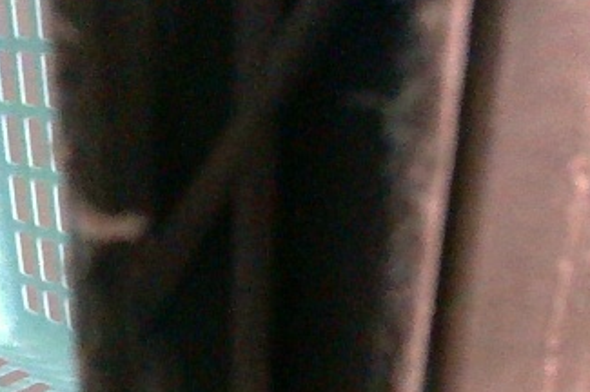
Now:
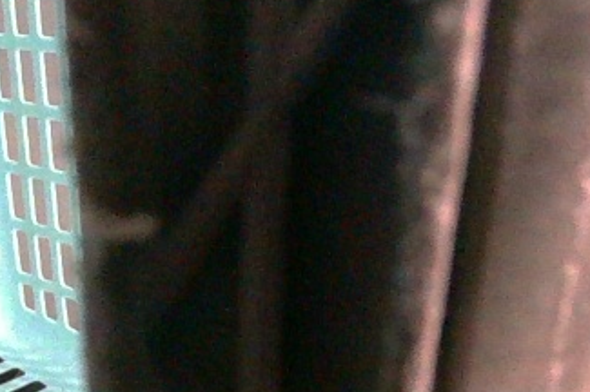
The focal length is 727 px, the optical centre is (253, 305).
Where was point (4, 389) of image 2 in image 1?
[8, 391]
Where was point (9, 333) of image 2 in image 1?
[13, 334]
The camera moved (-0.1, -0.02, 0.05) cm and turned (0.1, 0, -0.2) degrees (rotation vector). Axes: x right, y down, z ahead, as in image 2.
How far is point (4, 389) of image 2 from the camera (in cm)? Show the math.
In image 1: (8, 391)
Lens distortion: small
With the camera's turn undone = (8, 391) rotated by (-0.1, 0, 0.2) degrees = (8, 391)
Shift in x = 8 - 4 = 4 px, too small to triangulate
Depth ~ 30.9 cm
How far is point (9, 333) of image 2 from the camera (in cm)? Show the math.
In image 1: (13, 334)
Lens distortion: small
With the camera's turn undone = (13, 334) rotated by (-0.1, 0, 0.2) degrees = (13, 334)
Shift in x = 13 - 9 = 4 px, too small to triangulate
Depth ~ 34.0 cm
